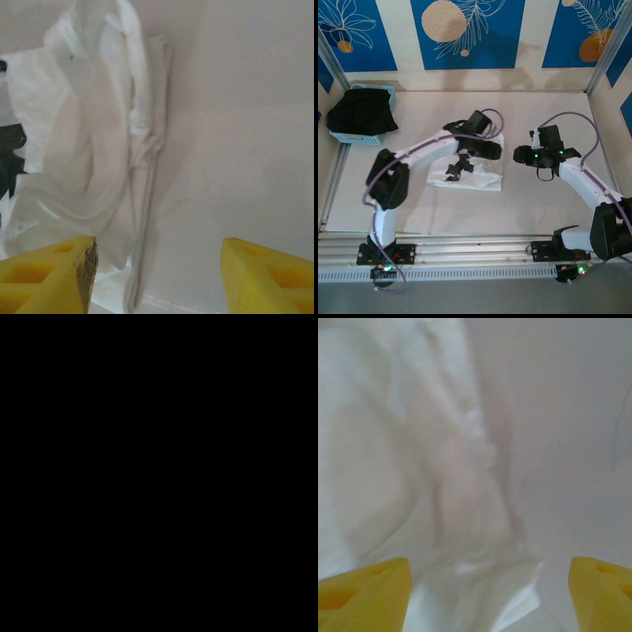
How far is the white cloth near (407, 482) beyond where the jaws currently end, along the gripper axis in inches? 3.6 inches
Left or right of the claw is the white cloth near (407, 482)? Left
